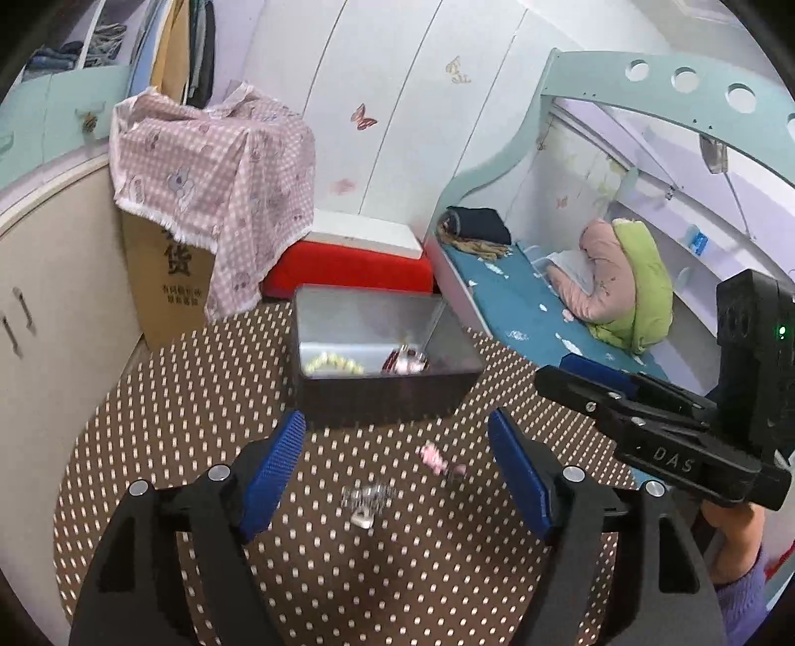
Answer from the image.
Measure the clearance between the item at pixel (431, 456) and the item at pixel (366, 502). 3.7 cm
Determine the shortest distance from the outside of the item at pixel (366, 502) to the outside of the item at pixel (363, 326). 4.7 cm
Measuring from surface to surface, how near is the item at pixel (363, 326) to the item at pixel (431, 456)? 2.1 cm
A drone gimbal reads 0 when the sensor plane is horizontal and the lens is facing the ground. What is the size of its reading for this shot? 54 deg
